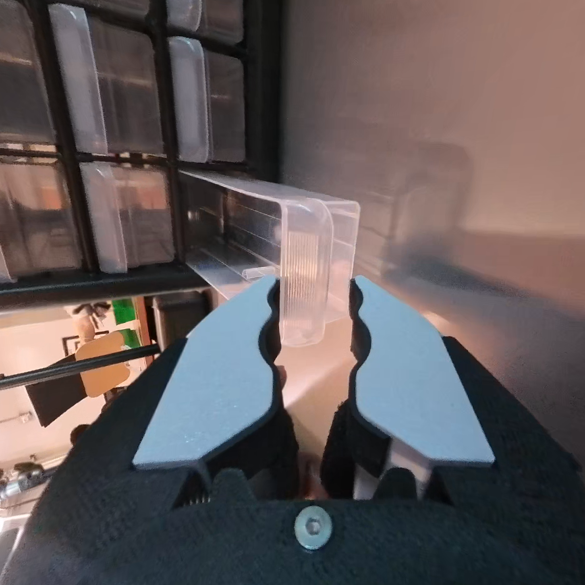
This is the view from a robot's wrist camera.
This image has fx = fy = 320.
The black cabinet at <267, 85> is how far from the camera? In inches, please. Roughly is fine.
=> From the viewpoint of this photo, the black cabinet at <267, 85> is 7 inches away.
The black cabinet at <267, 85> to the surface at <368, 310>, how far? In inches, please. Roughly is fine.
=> Straight-line distance, the black cabinet at <267, 85> to the surface at <368, 310>: 6 inches.
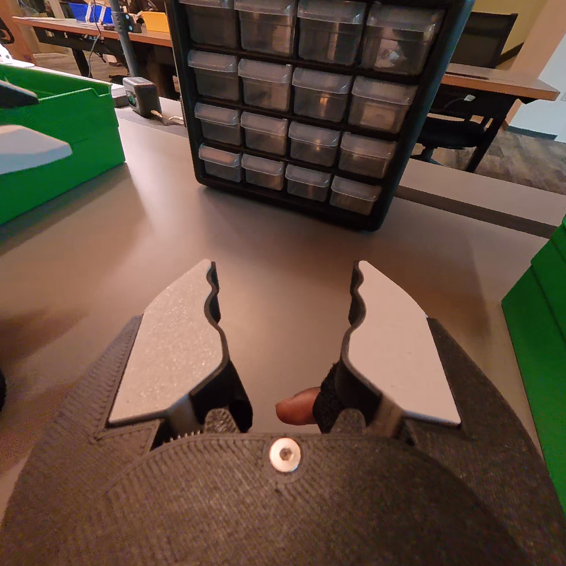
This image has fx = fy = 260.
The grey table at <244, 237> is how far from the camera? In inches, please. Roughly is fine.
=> From the viewpoint of this photo, the grey table at <244, 237> is 12 inches away.
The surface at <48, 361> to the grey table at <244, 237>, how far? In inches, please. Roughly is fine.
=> Straight-line distance, the surface at <48, 361> to the grey table at <244, 237>: 8 inches.
